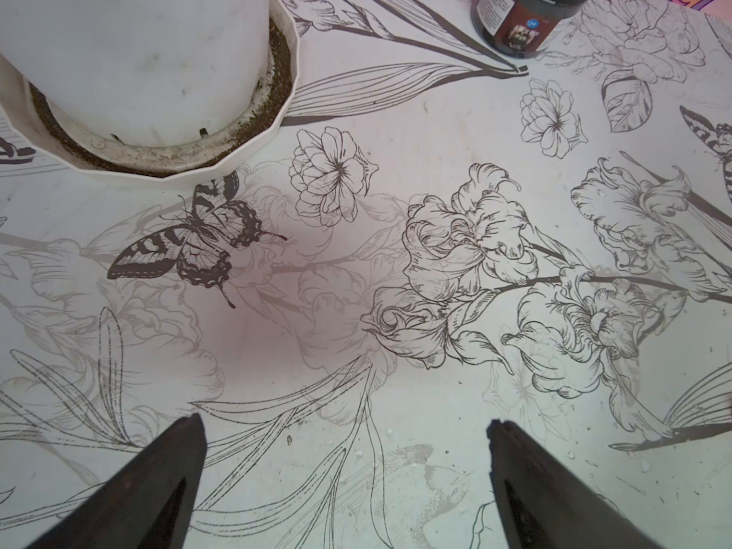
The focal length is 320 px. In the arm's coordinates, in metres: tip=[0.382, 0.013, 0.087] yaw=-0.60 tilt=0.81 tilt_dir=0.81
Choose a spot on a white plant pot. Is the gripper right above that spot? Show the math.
White plant pot: pixel (6, 83)
Going straight down, the gripper lands at: (325, 409)
Offset right in the image: about -0.178 m
Offset up in the image: about 0.156 m
Image right, in the arm's axes = (cos(yaw), sin(yaw)) = (cos(-0.60), sin(-0.60)) = (0.825, -0.565)
Image up, in the arm's axes = (-sin(yaw), cos(yaw)) = (0.565, 0.825)
Move = offset right * image right + offset up * image up = -0.178 * (0.825, -0.565) + 0.156 * (0.565, 0.825) = (-0.059, 0.229) m
Goal = tip + move = (0.382, 0.013) + (-0.059, 0.229) = (0.323, 0.242) m
Distance to move = sqrt((-0.059)^2 + 0.229^2) = 0.236 m
Lined up (within 0.02 m)? 0.236 >= 0.02, so no
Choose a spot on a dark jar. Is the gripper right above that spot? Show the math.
Dark jar: pixel (521, 5)
Going straight down, the gripper lands at: (325, 409)
Offset right in the image: about 0.127 m
Offset up in the image: about 0.242 m
Image right, in the arm's axes = (cos(yaw), sin(yaw)) = (cos(-0.60), sin(-0.60)) = (0.825, -0.565)
Image up, in the arm's axes = (-sin(yaw), cos(yaw)) = (0.565, 0.825)
Move = offset right * image right + offset up * image up = 0.127 * (0.825, -0.565) + 0.242 * (0.565, 0.825) = (0.242, 0.128) m
Goal = tip + move = (0.382, 0.013) + (0.242, 0.128) = (0.624, 0.141) m
Distance to move = sqrt(0.242^2 + 0.128^2) = 0.274 m
Lined up (within 0.02 m)? 0.274 >= 0.02, so no
